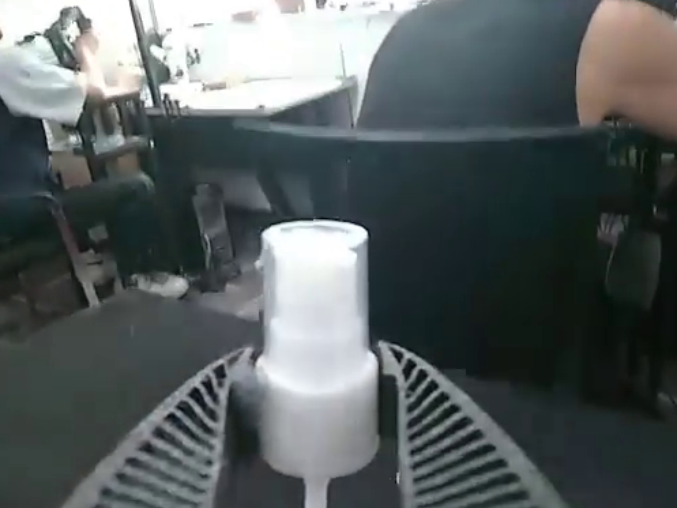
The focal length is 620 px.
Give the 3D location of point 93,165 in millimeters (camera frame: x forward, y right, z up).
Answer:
(2040, -801, 290)

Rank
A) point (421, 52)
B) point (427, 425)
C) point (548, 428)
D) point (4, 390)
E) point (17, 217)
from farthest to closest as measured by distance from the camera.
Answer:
1. point (17, 217)
2. point (421, 52)
3. point (4, 390)
4. point (548, 428)
5. point (427, 425)

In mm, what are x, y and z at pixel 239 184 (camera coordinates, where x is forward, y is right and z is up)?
(2562, -412, 288)

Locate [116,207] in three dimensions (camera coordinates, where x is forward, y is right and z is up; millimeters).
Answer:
(2042, -728, 152)

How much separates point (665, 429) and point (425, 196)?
337mm

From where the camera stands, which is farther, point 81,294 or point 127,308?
point 81,294

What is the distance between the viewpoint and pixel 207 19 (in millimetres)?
2762

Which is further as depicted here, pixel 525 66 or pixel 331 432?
pixel 525 66

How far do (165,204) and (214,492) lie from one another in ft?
7.184

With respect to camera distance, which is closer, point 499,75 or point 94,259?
point 499,75

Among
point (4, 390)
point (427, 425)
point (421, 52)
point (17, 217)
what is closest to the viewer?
point (427, 425)

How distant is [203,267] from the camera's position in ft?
8.073

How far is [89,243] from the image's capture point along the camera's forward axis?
2164mm

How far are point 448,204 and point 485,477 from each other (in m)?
0.598

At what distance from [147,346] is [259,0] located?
2.353 meters

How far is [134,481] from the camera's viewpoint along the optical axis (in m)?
0.091

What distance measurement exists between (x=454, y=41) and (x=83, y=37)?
1.773 metres

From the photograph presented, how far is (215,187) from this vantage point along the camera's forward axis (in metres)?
2.458

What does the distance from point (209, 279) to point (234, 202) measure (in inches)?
19.30

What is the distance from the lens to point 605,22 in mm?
645

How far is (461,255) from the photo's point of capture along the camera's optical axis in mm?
706

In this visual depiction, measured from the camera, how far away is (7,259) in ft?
6.042

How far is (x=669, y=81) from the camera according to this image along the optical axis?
65.5cm
